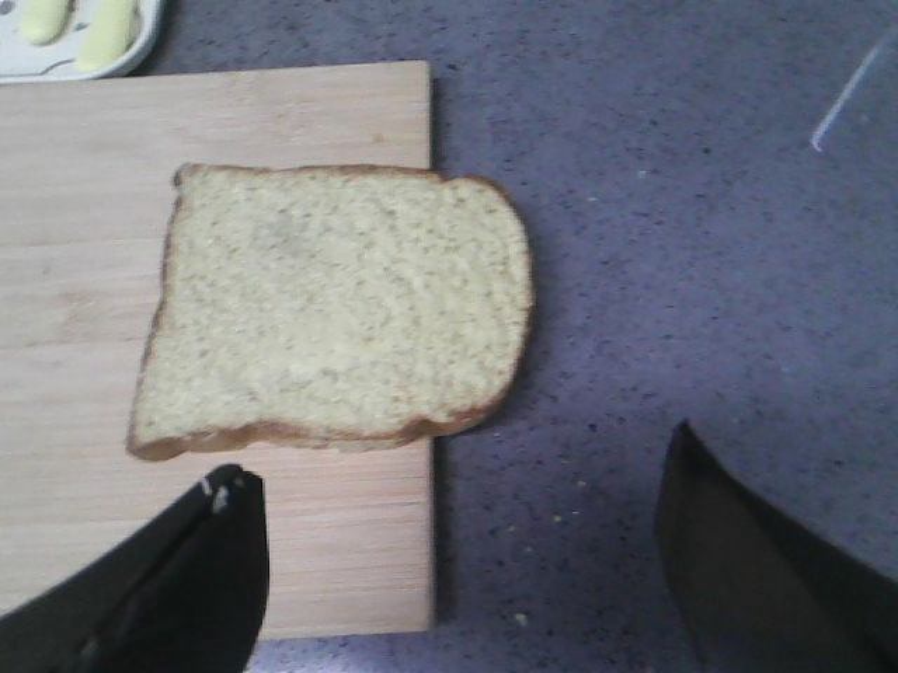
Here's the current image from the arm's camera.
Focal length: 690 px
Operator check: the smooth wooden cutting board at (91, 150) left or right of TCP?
It's left for the smooth wooden cutting board.
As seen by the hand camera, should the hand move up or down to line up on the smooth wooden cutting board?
The answer is up.
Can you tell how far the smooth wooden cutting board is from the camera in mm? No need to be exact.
The camera is 310 mm from the smooth wooden cutting board.
